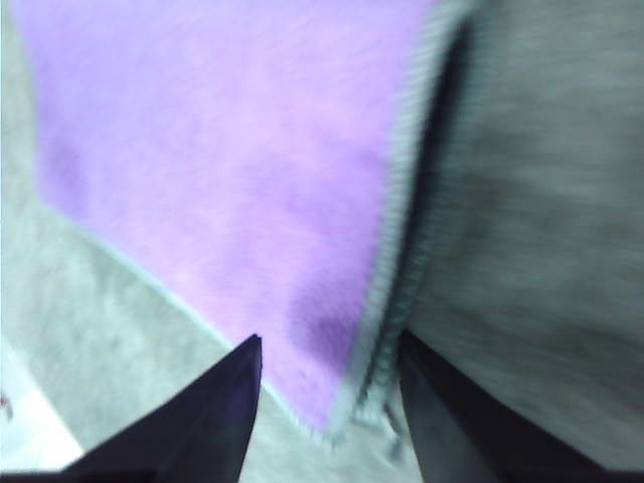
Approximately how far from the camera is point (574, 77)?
90 millimetres

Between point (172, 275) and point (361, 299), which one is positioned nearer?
point (361, 299)

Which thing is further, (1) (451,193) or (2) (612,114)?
(1) (451,193)

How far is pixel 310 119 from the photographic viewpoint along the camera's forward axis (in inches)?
4.82

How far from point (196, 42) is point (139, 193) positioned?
0.242 ft

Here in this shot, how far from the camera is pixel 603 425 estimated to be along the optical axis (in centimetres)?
9.4

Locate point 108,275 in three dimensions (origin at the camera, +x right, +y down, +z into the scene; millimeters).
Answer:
(-117, 18, 240)

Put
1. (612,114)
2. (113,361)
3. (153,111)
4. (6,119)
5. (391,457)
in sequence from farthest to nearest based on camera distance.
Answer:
(6,119) > (113,361) > (153,111) > (391,457) > (612,114)

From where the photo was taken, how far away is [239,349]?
0.373ft

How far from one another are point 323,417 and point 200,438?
2.66 inches

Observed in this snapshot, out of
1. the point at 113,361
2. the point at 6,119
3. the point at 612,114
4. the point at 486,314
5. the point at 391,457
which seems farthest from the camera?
the point at 6,119

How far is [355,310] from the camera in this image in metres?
0.124

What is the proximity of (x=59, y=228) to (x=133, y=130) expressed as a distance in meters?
0.126

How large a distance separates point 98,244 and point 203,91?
13.2 centimetres

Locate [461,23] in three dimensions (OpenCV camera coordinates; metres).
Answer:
(0.028, -0.046, 0.097)

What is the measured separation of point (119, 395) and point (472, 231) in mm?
223

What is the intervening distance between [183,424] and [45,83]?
0.213m

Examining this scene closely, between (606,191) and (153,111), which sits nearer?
(606,191)

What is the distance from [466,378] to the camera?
97mm

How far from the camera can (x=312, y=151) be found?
0.408 ft

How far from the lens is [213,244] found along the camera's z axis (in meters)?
0.164

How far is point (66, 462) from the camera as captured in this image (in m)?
0.327

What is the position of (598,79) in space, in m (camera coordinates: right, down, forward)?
(0.051, -0.031, 0.087)
